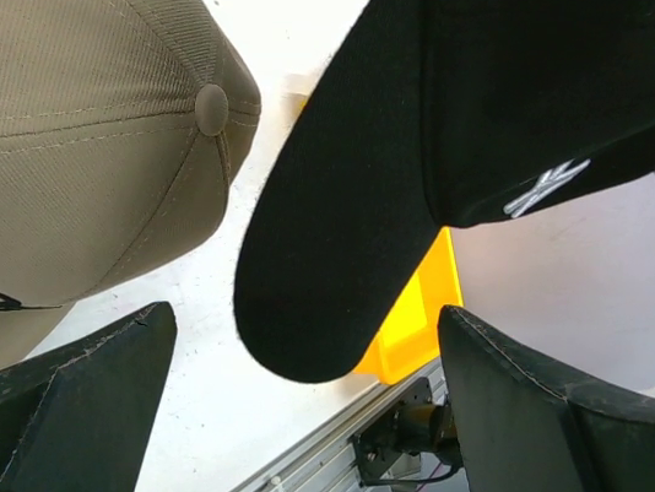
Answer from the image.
Work out how far the tan cap near (74, 147) is from the spot at pixel (44, 313). -> Close to 17.7 centimeters.
Camera-to-tan cap near (74, 147) range? -> Its depth is about 13.6 centimeters.
Could you estimate how far the spot at pixel (221, 203) is from the camera? -> The camera is 20.2 centimeters from the spot at pixel (221, 203).
The spot at pixel (221, 203) is how far from the spot at pixel (23, 418)? -> approx 13.5 centimeters
How far away from the viewer does the spot at pixel (168, 54) sit? -> Its depth is about 14.9 centimeters.
Of the spot at pixel (44, 313) and the spot at pixel (9, 163), which one is farther from the camera? -> I'd go with the spot at pixel (44, 313).
Is it the spot at pixel (23, 418) or the spot at pixel (79, 331) that's farther from the camera? -> The spot at pixel (79, 331) sits farther back.
Tell me the distance between the spot at pixel (168, 54) and the spot at pixel (294, 63). -> 49.8 centimeters
